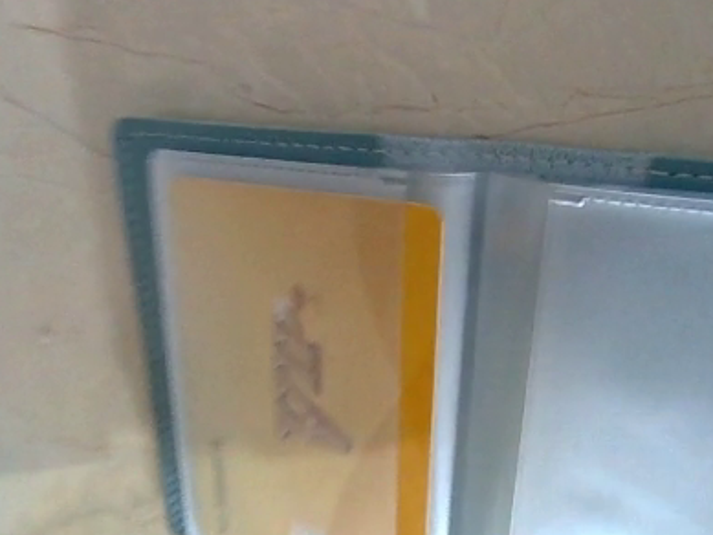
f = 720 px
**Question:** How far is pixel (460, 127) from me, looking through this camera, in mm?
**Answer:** 121 millimeters

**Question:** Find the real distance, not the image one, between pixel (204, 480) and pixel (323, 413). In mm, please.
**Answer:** 40 millimeters

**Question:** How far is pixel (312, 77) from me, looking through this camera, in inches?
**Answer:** 5.1 inches

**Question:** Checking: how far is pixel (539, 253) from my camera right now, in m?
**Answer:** 0.111 meters

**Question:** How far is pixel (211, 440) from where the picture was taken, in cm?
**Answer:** 15.3 centimeters

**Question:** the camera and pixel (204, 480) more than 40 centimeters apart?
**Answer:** no

